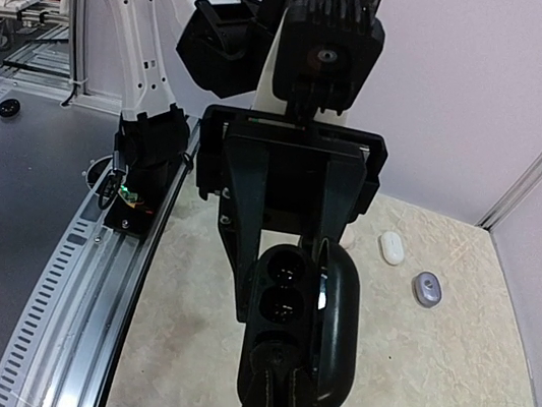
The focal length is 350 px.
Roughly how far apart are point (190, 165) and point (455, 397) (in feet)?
1.906

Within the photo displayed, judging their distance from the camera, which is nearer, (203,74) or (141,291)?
(203,74)

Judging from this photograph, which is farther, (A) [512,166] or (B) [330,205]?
(A) [512,166]

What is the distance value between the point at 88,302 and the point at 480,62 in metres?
0.729

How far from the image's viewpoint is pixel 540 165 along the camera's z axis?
625 mm

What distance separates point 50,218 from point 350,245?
1.583 feet

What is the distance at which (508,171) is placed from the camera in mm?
673

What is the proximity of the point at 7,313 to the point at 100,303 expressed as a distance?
0.421 feet

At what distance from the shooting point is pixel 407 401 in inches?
16.10

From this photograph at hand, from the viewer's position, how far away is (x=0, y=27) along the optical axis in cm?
129.9

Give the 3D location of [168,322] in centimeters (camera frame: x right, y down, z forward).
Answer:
(-12.9, 14.8, 40.4)

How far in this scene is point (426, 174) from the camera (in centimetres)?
71.3

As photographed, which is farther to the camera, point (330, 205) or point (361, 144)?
point (361, 144)

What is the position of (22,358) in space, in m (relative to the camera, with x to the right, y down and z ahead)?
(-0.292, 0.180, 0.307)

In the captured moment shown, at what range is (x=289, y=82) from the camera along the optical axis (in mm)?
133

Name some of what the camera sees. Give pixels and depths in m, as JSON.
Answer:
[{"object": "grey pod", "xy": [428, 290], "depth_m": 0.526}, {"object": "white pod", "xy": [389, 248], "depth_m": 0.575}]

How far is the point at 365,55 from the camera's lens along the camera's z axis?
11.2 centimetres

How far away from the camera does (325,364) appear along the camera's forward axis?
0.312ft
